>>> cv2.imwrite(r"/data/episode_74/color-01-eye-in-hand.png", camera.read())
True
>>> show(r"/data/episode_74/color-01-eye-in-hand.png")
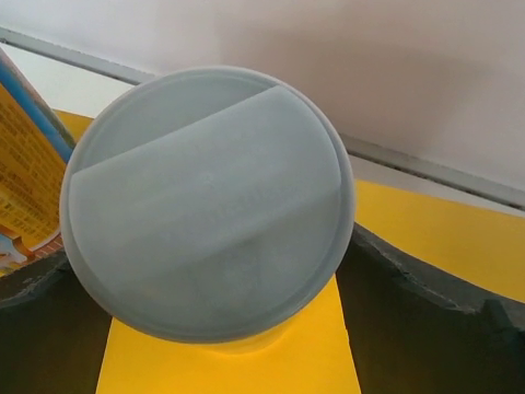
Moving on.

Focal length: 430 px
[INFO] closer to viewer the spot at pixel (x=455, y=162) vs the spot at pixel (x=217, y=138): The spot at pixel (x=217, y=138)
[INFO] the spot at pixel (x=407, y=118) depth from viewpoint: 562mm
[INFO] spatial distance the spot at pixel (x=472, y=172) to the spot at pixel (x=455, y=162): 30mm
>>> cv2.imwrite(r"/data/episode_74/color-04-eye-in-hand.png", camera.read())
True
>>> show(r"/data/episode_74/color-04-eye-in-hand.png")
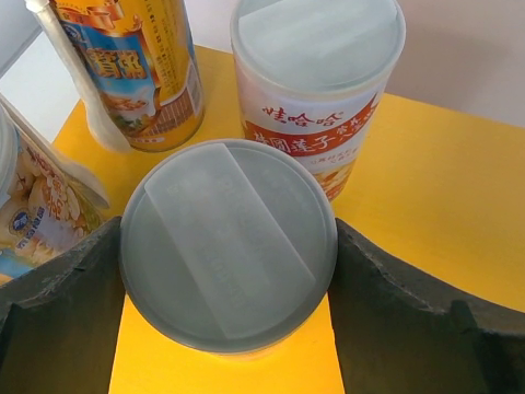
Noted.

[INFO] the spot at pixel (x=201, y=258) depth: 125mm
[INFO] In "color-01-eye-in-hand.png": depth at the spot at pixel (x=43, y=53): 702mm
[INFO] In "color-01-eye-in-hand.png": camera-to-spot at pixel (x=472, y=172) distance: 615mm
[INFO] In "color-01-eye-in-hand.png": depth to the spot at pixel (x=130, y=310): 87mm
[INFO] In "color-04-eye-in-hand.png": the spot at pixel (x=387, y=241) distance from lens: 253mm
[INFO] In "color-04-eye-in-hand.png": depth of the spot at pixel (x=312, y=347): 231mm
